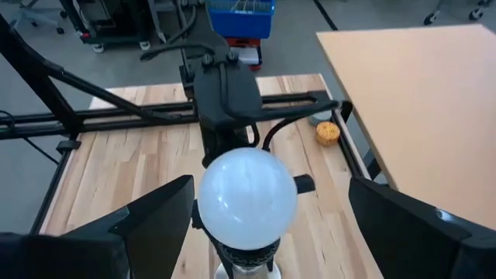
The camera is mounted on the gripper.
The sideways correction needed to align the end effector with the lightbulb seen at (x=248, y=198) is 1 centimetre left.
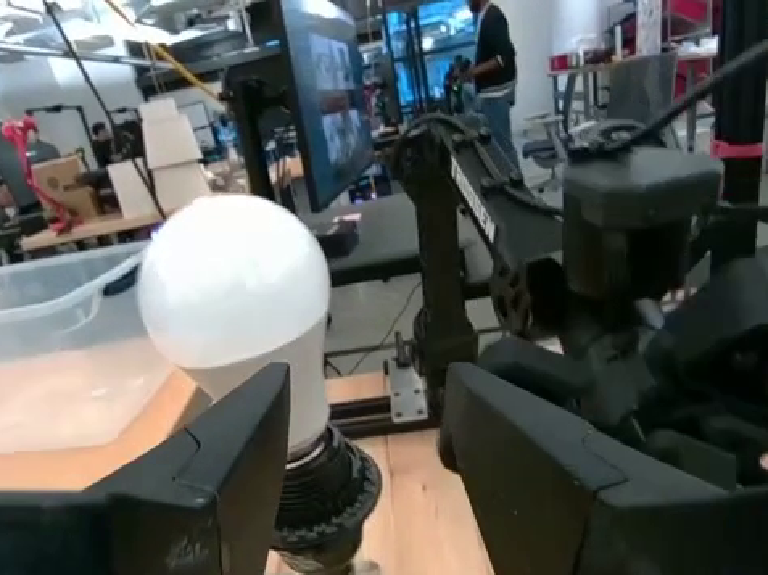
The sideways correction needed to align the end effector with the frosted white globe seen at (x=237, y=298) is 4 centimetres left.
